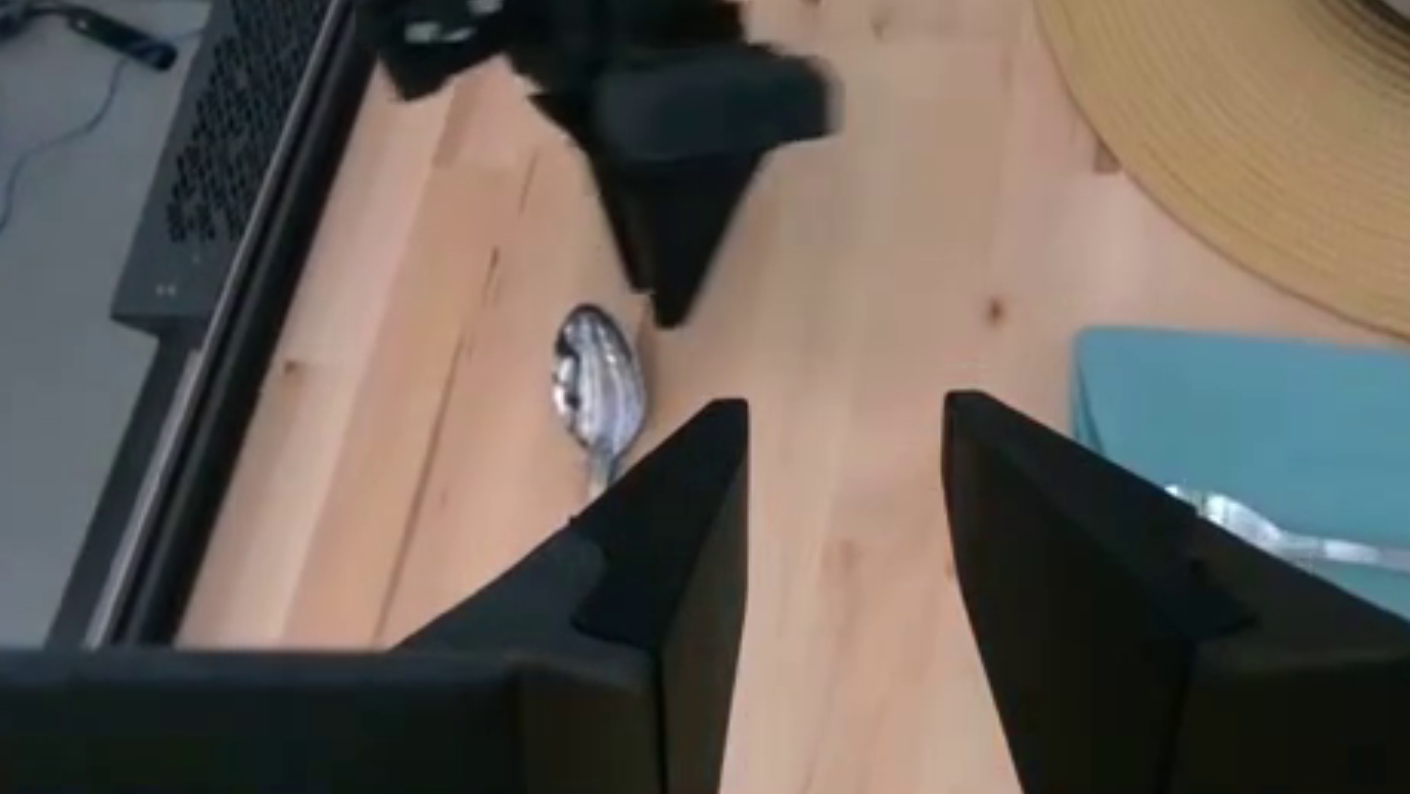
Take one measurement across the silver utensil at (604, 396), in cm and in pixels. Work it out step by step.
Actual span ~ 3.6 cm
Edge pixels: (558, 412), (642, 384)
Span in the image = sqrt((642 - 558)**2 + (412 - 384)**2) = 89 px
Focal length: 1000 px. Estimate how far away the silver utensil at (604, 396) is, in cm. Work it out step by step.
Distance from the camera = focal length * actual span / span in the image = 1000 * 3.6 / 89 = 40.4 cm
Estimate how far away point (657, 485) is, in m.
0.080
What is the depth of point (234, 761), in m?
0.035
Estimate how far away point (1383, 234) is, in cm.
34.2
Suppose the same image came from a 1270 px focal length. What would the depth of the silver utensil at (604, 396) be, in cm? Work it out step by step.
Distance from the camera = focal length * actual span / span in the image = 1270 * 3.6 / 89 = 51.4 cm
